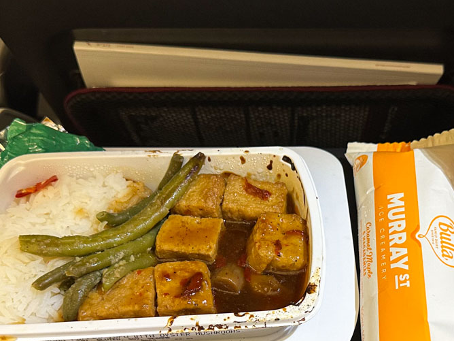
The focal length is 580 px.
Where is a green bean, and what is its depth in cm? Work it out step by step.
Pixel: (118, 231)
Edge pixels: (22, 250), (205, 157)
Size in pixels = √((205 - 22)² + (250 - 157)²) = 205 px
True size ≈ 10.4 cm
Depth = focal length · true size / size in pixels = 580 · 10.4 / 205 = 29.4 cm
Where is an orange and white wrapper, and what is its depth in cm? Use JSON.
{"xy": [420, 293], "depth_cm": 26.9}
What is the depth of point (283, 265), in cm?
28.1
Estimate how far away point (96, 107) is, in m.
0.326
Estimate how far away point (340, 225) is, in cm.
30.9
